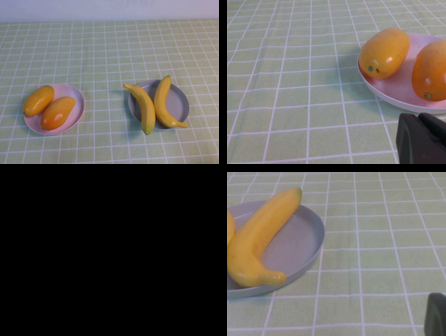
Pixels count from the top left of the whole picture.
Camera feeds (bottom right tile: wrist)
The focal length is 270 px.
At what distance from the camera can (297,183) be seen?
0.54 m

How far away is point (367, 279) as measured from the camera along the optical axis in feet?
1.05

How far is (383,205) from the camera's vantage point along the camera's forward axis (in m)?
0.46

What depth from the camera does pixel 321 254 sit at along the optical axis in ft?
1.18

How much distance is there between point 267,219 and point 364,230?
5.49 inches

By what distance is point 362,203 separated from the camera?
0.47 metres

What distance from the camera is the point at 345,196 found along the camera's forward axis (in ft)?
1.61

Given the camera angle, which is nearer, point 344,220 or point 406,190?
point 344,220

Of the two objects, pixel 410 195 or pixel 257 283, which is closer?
pixel 257 283

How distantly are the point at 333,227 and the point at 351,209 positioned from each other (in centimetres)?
6.3

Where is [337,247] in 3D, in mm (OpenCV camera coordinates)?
(1, -9, 371)

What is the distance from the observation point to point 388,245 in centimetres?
37.0

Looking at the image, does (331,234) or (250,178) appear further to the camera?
(250,178)

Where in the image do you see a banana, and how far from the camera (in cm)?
[261, 236], 34.4 cm

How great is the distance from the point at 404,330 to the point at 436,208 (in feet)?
0.86

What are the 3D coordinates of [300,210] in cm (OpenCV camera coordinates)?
(-5.5, -6.6, 41.7)

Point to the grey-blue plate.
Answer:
(300, 238)

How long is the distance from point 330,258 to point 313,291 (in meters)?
0.06

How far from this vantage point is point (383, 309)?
0.922 ft
